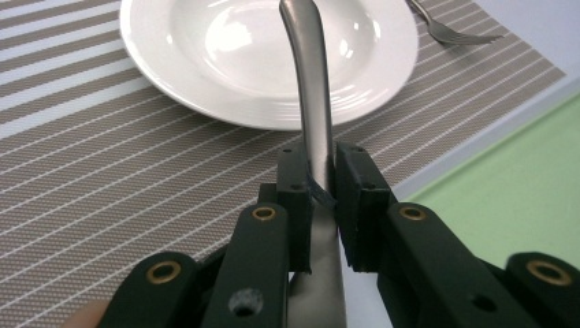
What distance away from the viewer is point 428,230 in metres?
0.065

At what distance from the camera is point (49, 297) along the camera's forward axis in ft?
0.489

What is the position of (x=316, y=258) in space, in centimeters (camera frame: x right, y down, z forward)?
(0.8, 2.9, 9.0)

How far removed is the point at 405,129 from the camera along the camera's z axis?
222mm

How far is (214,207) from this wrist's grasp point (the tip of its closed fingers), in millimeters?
88

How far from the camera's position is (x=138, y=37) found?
0.628 feet

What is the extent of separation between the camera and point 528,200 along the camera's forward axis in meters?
0.201

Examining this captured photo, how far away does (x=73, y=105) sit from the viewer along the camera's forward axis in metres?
0.201

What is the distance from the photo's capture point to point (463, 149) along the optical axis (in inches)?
8.62

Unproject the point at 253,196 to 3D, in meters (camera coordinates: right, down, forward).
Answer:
(-0.022, 0.020, 0.185)

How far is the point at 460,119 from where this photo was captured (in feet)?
0.762

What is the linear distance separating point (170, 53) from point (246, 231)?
17.4 cm

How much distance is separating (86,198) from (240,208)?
0.090m

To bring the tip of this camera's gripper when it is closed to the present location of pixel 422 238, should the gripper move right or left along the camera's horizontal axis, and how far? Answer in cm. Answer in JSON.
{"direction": "right", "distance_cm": 1.8}

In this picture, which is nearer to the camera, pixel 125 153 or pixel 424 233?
pixel 424 233

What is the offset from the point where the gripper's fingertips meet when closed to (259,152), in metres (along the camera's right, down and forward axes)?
(-0.030, -0.015, 0.086)

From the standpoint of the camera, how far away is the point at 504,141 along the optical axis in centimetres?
21.7

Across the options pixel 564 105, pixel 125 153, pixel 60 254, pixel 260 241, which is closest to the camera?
pixel 260 241

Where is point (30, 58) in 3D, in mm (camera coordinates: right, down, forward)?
(-190, -78, 216)

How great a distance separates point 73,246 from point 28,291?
0.027 m

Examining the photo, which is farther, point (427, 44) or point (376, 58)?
point (427, 44)

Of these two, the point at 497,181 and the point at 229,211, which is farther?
the point at 497,181

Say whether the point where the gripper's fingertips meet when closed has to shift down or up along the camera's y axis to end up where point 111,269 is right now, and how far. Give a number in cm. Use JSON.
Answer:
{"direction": "down", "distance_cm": 4.9}

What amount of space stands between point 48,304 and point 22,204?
2.38 inches

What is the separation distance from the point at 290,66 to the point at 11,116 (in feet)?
0.628

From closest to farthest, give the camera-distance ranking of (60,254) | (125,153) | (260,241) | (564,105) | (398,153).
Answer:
(260,241)
(60,254)
(125,153)
(398,153)
(564,105)

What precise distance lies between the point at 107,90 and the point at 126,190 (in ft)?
0.268
